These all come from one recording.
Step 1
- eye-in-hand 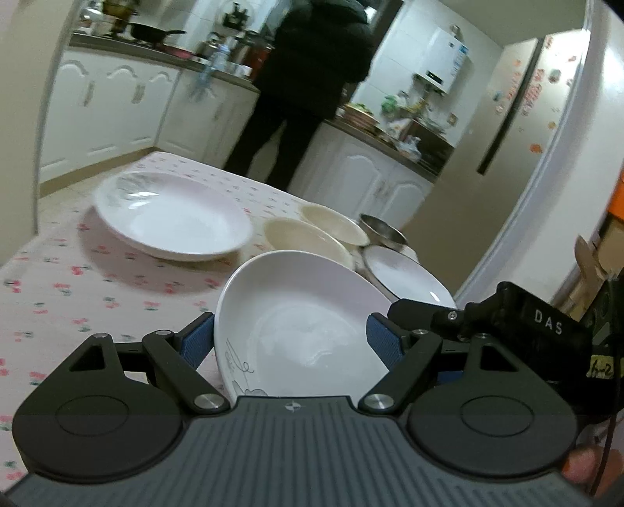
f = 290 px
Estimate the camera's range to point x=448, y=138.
6.0 feet

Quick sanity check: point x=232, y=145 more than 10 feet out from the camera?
No

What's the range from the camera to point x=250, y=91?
4.9 feet

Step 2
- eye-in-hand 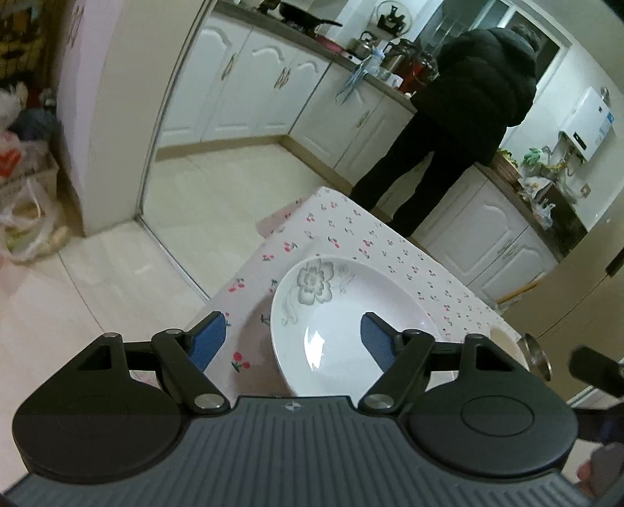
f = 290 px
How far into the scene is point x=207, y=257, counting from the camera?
3.0 feet

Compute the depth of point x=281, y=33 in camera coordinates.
3.3 feet

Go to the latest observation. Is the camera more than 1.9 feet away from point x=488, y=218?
Yes

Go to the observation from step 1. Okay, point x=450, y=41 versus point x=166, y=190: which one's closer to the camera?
Point x=166, y=190

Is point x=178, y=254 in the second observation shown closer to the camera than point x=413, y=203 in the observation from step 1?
Yes

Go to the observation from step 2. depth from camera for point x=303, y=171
5.4 feet

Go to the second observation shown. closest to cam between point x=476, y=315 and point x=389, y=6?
Point x=476, y=315

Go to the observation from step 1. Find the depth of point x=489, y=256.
1.8 feet

